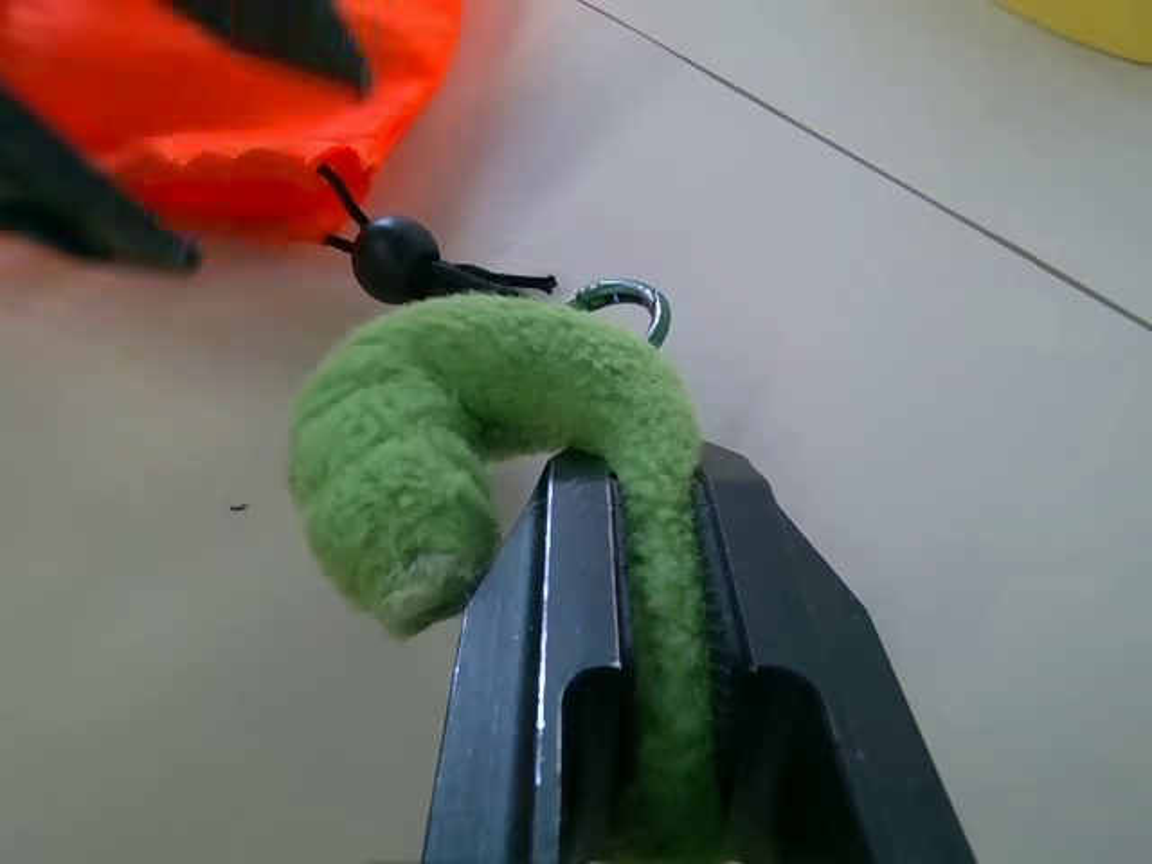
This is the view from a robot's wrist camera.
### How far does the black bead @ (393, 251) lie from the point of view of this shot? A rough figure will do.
About 6 in

